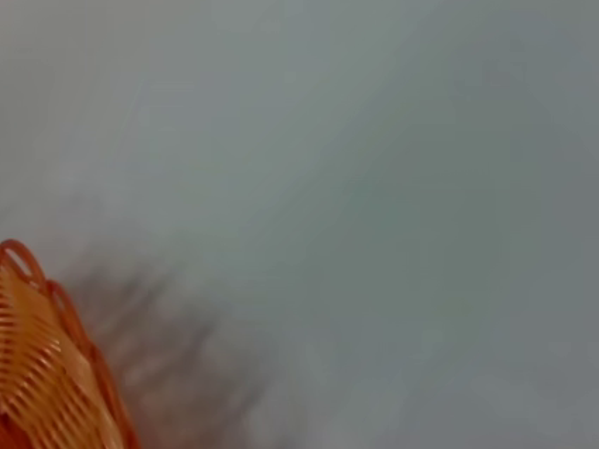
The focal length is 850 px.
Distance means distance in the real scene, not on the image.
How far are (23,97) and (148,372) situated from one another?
0.155 m

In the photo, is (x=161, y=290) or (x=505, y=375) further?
(x=161, y=290)

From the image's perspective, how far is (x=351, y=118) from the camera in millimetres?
318

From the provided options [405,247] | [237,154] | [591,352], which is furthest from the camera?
[237,154]

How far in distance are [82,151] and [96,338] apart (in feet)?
0.282

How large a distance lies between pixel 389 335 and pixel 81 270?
13.0 centimetres

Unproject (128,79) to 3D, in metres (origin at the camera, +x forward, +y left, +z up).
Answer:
(0.371, 0.073, 0.062)

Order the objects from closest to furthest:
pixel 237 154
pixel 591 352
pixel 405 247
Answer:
pixel 591 352 < pixel 405 247 < pixel 237 154

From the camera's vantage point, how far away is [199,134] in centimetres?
34.3

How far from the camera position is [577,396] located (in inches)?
9.71

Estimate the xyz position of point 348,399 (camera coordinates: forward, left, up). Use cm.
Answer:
(27.3, -1.6, -5.6)

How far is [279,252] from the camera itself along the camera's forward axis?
1.003 ft

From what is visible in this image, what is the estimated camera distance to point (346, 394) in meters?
0.274

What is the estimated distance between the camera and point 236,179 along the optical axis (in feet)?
1.071

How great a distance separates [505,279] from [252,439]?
9.7 centimetres

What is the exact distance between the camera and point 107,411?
10.30 inches

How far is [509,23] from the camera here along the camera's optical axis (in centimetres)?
30.9

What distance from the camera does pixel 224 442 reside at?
0.283m

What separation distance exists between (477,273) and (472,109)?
6.3 centimetres

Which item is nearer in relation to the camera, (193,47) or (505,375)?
(505,375)

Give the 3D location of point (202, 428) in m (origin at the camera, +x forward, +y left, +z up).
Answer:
(0.288, 0.033, -0.069)

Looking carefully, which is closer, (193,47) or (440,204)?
(440,204)

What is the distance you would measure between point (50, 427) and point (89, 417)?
21 mm
